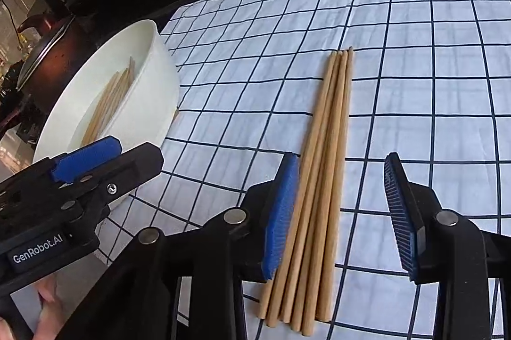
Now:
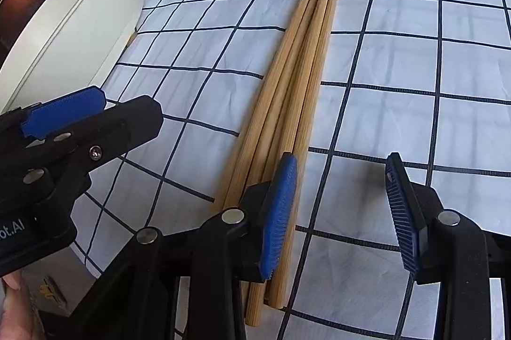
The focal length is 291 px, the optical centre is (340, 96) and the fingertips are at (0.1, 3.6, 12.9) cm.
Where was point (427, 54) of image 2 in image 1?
[424, 130]
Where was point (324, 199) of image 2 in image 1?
[353, 243]
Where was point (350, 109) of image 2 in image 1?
[368, 178]
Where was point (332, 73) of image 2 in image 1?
[352, 150]
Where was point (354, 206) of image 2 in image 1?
[375, 246]
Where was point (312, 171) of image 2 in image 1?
[344, 225]
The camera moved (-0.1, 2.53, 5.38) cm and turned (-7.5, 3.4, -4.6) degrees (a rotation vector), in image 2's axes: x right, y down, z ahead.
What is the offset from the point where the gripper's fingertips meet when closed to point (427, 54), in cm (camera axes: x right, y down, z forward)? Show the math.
In image 1: (424, 130)
Lens distortion: too large to triangulate
Depth ≈ 15.7 cm
Right of the camera ≈ 4.9 cm
Down from the camera ≈ -2.3 cm
From the fingertips = (right, down, depth) - fingertips = (4.9, -2.3, 15.7) - (0.1, 3.6, 12.9) = (4.8, -5.9, 2.8) cm
If I closed now, would that point be between the fingertips? no
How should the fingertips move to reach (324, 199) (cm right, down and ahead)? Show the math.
In image 1: (353, 243)
Lens distortion: too large to triangulate
Depth ≈ 12.4 cm
Right of the camera ≈ -0.7 cm
Down from the camera ≈ 4.6 cm
From the fingertips = (right, down, depth) - fingertips = (-0.7, 4.6, 12.4) - (0.1, 3.6, 12.9) = (-0.8, 1.0, -0.5) cm
If I closed now, would that point be between the fingertips? yes
